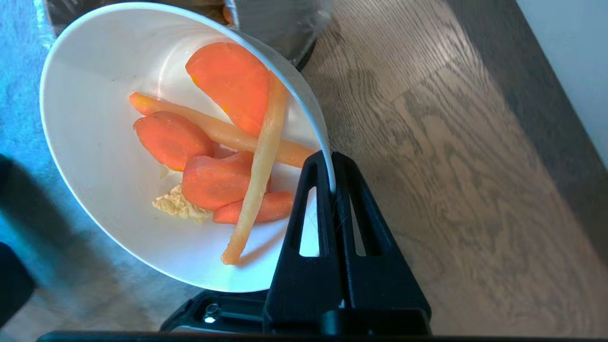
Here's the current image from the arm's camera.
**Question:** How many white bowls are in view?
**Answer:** Just one

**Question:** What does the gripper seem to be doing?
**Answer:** It seems to be holding a bowl of food by the rim, perhaps to move or tip it.

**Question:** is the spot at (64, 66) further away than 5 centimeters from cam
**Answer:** Yes

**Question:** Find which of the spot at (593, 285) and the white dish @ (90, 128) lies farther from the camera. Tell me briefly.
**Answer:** the spot at (593, 285)

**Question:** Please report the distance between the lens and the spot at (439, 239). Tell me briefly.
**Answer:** Depth: 64 centimeters.

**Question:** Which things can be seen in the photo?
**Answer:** A white bowl with orange slices, long pale-orange sticks and a crumbly tan piece in it, a black gripper, a wood-grain surface, and part of a shiny grey object.

